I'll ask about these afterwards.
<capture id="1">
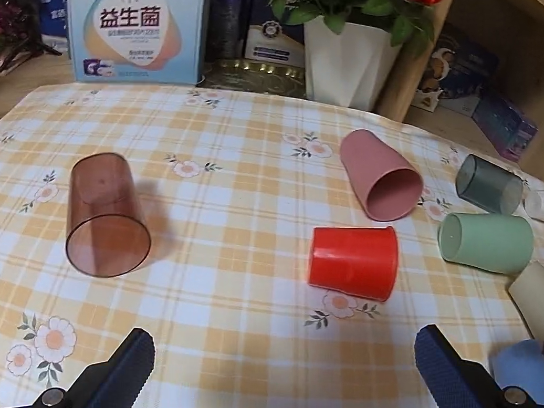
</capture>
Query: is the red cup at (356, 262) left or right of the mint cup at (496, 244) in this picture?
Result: left
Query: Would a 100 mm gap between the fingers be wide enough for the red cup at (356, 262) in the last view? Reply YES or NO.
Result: YES
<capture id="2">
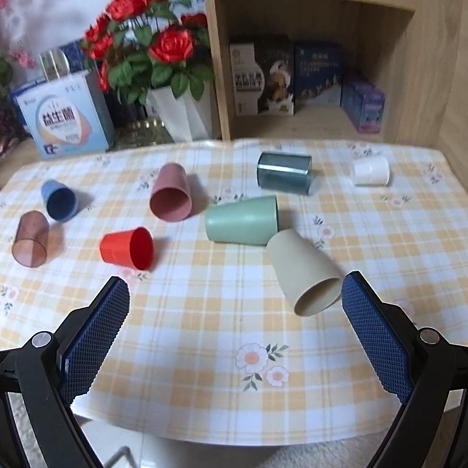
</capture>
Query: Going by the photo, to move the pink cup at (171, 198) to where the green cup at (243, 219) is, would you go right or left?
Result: right
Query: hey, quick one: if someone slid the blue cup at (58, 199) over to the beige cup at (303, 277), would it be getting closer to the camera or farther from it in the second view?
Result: closer
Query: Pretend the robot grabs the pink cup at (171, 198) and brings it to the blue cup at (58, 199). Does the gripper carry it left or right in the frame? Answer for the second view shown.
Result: left
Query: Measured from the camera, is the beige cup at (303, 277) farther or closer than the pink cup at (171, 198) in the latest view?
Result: closer
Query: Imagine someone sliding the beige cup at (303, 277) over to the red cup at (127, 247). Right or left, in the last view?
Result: left
